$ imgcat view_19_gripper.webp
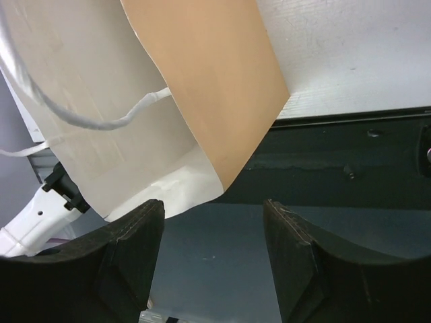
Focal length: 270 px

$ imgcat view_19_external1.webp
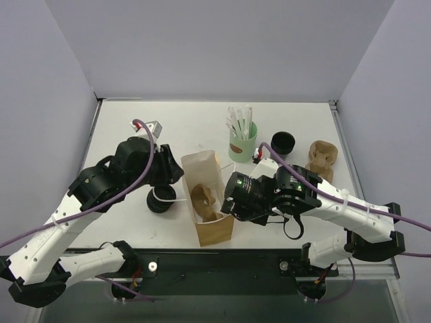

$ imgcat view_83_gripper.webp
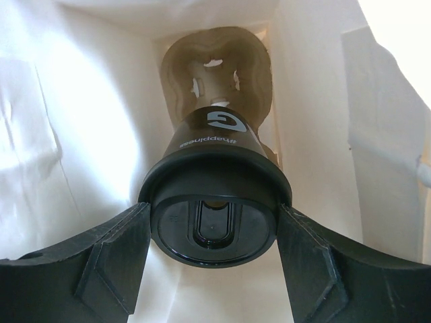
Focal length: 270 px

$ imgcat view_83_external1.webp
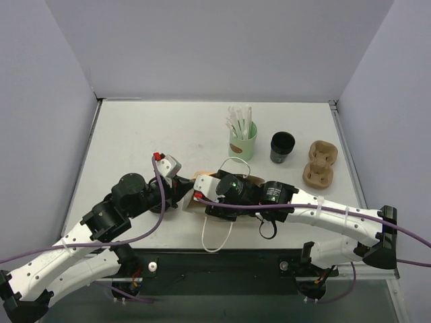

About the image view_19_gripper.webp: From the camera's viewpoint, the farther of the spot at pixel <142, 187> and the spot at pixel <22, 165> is the spot at pixel <22, 165>.
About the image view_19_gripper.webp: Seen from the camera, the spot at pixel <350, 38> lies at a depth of 32.1 cm.
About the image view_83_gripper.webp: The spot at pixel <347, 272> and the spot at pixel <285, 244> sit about 5.5 cm from each other.
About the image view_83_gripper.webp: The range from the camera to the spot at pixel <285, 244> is 11.7 cm.
